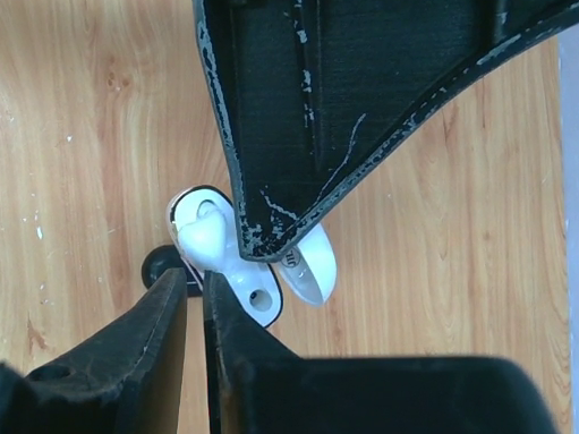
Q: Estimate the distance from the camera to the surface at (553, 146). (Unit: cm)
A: 52.3 cm
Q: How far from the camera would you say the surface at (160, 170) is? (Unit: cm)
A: 35.7 cm
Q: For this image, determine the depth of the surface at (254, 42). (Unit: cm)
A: 11.6 cm
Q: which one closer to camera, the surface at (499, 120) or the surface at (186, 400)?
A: The surface at (186, 400)
